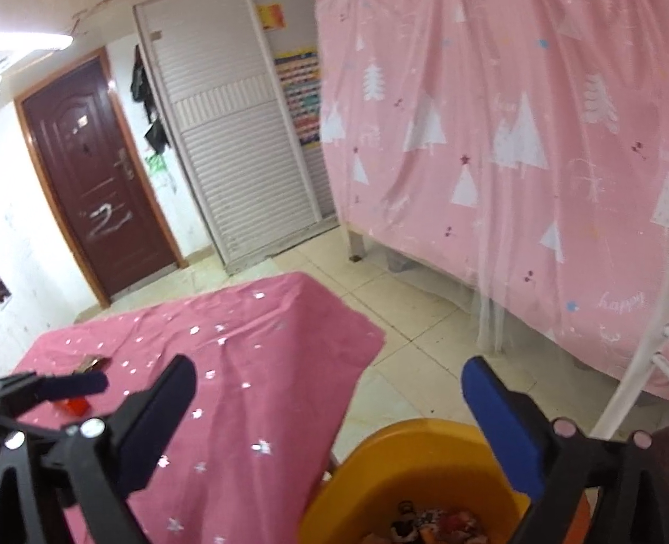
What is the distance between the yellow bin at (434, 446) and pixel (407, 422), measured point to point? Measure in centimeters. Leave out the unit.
4.2
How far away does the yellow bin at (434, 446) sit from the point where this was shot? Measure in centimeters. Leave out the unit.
28.6
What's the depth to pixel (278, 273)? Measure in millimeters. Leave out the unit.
2034
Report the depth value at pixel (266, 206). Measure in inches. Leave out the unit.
84.0
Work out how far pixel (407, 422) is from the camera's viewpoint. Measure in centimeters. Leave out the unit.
29.2
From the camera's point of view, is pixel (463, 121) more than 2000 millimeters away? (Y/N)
N
